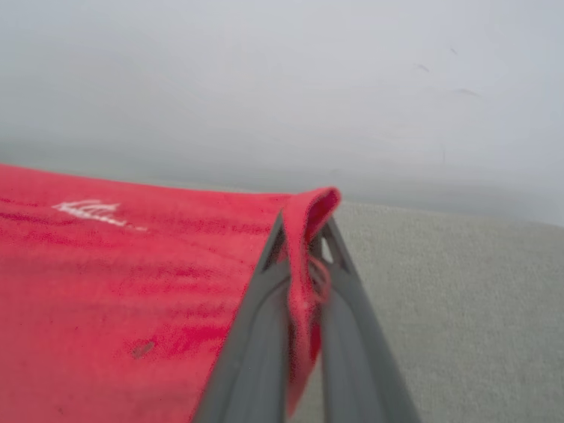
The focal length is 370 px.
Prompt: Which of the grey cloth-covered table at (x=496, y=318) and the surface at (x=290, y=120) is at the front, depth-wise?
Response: the grey cloth-covered table at (x=496, y=318)

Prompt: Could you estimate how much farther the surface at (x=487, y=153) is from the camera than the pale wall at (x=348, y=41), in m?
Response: 0.074 m

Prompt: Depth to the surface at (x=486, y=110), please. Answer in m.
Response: 0.411 m

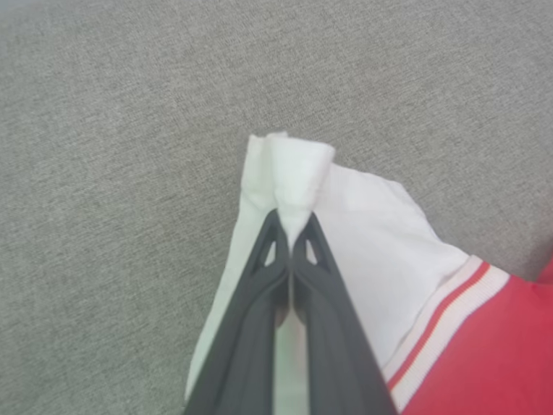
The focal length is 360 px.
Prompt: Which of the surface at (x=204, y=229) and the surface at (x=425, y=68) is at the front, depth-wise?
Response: the surface at (x=204, y=229)

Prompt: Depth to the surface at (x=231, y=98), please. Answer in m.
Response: 0.187 m

